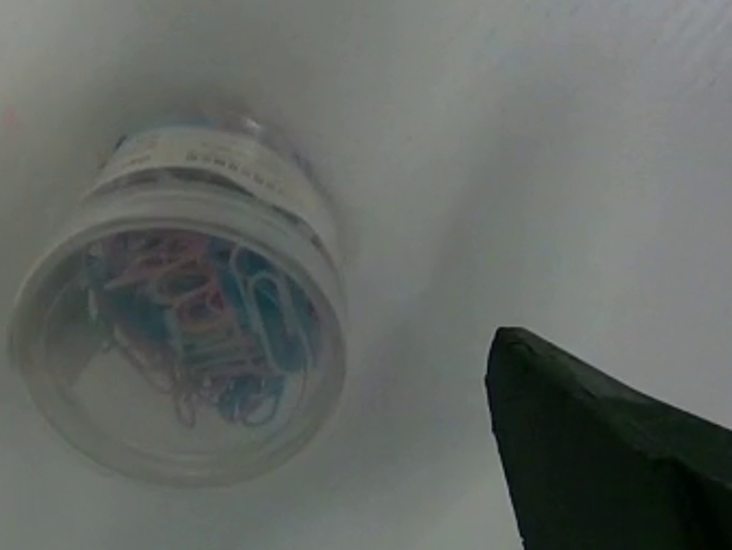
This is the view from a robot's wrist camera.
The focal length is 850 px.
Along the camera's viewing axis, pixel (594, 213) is 19.0 cm out.
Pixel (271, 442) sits 16.9 cm from the camera.
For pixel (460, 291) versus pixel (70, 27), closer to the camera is pixel (70, 27).
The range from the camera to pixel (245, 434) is 16.7 cm.
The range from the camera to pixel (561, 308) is 20.1 cm.
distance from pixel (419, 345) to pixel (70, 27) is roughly 10.5 cm
